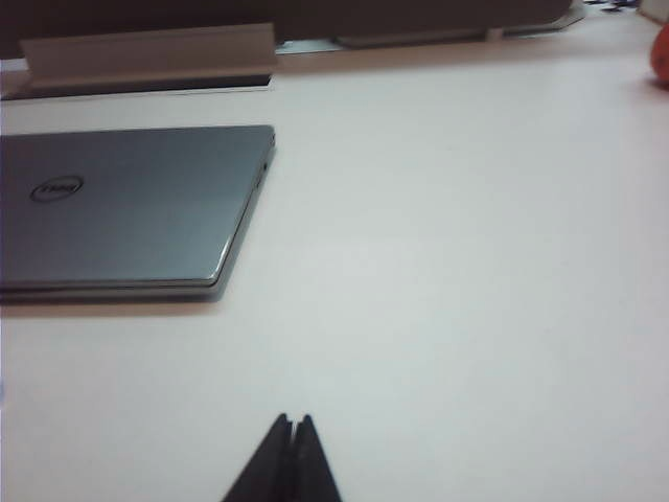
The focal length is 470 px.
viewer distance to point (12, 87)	69.2 centimetres.
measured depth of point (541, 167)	40.7 centimetres.
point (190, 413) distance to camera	23.9 centimetres.
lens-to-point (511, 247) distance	32.5 centimetres.
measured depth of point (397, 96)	55.7 centimetres.
